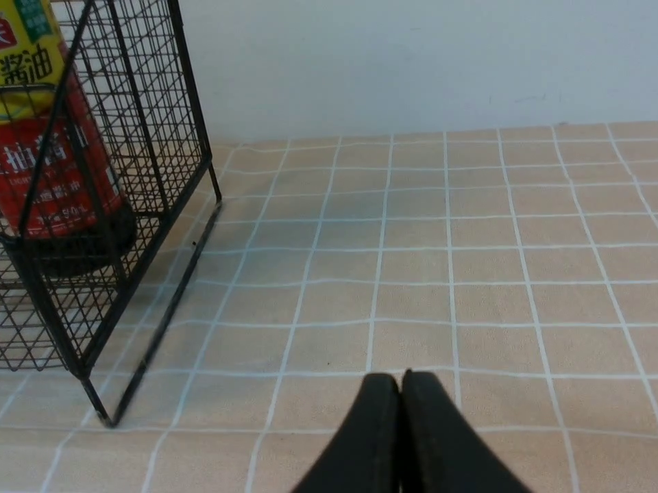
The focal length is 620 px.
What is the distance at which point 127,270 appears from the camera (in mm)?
386

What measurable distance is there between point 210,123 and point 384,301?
0.32 m

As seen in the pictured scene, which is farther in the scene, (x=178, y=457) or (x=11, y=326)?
(x=11, y=326)

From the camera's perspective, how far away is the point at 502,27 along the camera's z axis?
538 millimetres

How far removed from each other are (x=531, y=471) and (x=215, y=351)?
19.0 centimetres

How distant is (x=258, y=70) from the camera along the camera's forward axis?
58.7 cm

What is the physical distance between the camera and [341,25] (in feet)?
1.82

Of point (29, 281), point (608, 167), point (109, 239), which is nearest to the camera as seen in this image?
point (29, 281)

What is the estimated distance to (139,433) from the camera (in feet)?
1.07

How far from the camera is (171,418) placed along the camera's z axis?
331 mm

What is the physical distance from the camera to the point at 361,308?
0.39 metres

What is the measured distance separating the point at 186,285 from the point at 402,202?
0.586ft

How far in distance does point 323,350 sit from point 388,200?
0.585 ft

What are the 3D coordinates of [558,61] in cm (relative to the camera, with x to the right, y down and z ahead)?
(20.6, -16.7, 55.0)

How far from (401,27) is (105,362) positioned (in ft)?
1.21

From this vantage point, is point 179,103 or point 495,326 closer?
point 495,326

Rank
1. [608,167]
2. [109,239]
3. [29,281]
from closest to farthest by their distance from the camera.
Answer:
[29,281] → [109,239] → [608,167]

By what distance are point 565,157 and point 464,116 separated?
0.11 metres

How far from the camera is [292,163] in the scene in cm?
58.1

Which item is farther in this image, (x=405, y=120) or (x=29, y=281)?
(x=405, y=120)

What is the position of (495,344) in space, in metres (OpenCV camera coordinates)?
(0.094, 0.056, 0.346)

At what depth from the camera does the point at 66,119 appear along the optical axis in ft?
1.03

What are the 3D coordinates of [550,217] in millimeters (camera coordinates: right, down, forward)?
(164, -22, 451)
